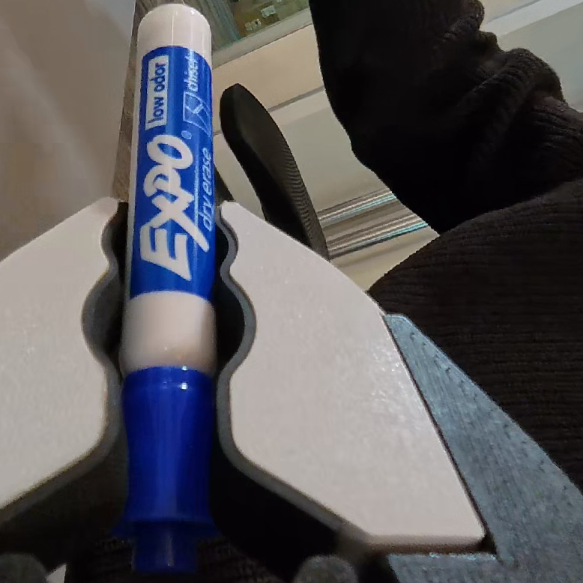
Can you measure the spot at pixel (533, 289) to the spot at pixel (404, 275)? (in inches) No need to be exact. 3
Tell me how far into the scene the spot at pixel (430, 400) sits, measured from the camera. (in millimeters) 86
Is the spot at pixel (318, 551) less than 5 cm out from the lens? No
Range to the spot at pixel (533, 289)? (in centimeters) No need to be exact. 35
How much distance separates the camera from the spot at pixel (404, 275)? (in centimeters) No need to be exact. 38
